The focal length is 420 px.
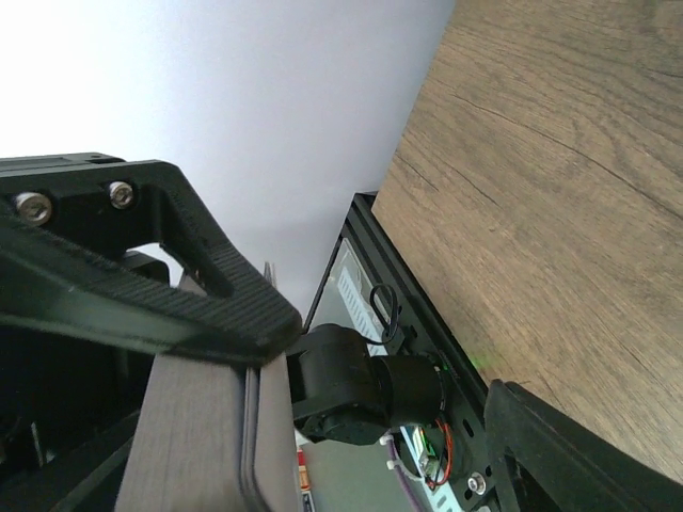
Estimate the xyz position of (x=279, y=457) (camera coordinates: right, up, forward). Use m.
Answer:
(-0.010, -0.032, 0.067)

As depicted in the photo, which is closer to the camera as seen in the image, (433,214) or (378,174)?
(433,214)

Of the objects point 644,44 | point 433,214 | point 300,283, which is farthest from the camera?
point 300,283

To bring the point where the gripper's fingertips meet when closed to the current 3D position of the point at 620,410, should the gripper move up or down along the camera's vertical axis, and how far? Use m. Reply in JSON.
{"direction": "down", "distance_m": 0.057}

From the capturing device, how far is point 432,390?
14.14 inches

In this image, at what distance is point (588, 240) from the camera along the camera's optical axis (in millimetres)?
271

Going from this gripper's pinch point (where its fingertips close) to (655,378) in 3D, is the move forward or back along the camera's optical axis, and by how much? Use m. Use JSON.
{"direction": "forward", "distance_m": 0.132}

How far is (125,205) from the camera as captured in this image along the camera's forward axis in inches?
4.72

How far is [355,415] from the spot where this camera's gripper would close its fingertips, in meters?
0.227

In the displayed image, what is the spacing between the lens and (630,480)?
0.054m

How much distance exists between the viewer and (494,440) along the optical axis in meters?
0.090

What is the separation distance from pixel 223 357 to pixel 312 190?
1.715 ft

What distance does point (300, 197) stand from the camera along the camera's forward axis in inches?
23.43

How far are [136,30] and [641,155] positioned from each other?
1.509 ft

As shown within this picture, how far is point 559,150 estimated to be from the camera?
29.6 cm

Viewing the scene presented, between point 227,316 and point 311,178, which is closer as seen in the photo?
point 227,316

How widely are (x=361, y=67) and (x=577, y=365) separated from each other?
0.404m

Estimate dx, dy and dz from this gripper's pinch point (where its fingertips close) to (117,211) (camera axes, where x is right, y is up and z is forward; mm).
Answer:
(-65, 47, 23)

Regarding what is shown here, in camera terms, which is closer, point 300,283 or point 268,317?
point 268,317

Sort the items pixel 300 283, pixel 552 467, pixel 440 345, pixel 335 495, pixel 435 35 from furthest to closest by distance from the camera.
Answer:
pixel 300 283, pixel 335 495, pixel 435 35, pixel 440 345, pixel 552 467

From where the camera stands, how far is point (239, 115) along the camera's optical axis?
50.3cm

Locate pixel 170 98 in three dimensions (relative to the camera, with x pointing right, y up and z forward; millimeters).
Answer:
(-192, 179, 470)

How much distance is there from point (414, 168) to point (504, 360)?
23.4 centimetres

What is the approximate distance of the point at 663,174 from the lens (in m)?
0.233

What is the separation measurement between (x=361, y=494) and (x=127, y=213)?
0.497 metres

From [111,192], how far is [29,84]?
1.415 ft

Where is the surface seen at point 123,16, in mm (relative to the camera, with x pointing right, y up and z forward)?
(-217, 240, 412)
